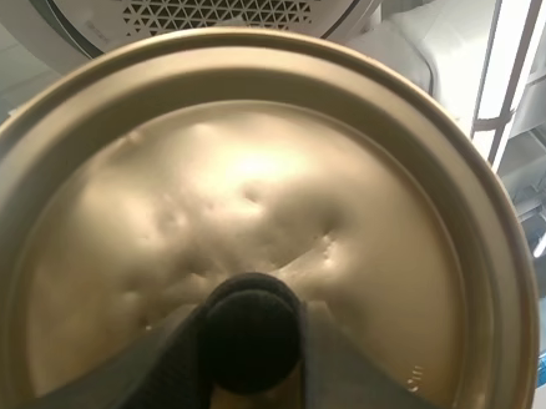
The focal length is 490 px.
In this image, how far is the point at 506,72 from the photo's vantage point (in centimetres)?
216.8

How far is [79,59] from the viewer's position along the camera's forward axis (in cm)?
92.5

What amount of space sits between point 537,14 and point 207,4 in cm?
159.6

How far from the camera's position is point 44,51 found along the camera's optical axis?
0.892 meters

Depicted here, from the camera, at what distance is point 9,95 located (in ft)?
6.069

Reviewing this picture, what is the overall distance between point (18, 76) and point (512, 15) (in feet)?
6.152

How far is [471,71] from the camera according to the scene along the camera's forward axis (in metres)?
2.407

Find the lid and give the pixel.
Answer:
(229, 220)

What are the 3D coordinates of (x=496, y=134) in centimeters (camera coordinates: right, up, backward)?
(131.5, 41.6, -275.4)

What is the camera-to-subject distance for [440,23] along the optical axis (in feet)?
7.612

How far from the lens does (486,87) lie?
2261mm

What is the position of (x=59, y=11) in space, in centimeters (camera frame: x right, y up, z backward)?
(-35.5, 32.2, -84.5)

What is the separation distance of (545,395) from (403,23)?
2.234 metres

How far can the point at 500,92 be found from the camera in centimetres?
233.0

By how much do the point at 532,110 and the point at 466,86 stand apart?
0.956m
